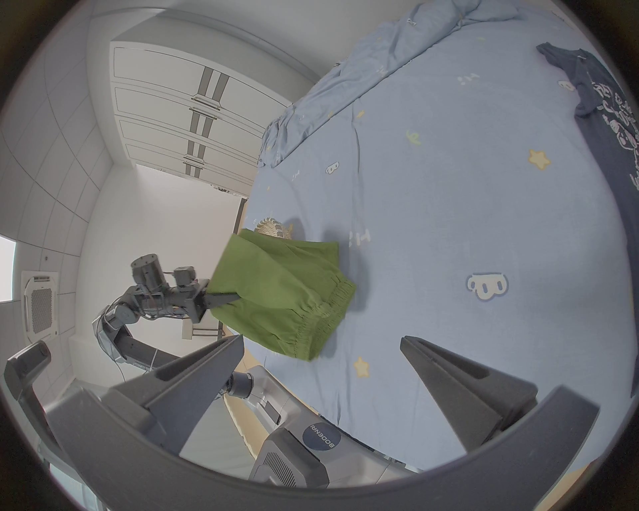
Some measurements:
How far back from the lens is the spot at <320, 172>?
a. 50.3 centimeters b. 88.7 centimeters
a. 50.3 centimeters
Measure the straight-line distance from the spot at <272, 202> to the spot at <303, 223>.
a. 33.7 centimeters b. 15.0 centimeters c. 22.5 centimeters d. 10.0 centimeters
a. 33.7 centimeters
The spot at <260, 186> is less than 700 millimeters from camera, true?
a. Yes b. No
b. No
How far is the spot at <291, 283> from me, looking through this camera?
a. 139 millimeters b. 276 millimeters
b. 276 millimeters
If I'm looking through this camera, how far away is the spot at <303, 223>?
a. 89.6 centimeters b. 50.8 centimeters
b. 50.8 centimeters
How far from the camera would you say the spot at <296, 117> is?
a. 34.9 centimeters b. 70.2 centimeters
b. 70.2 centimeters
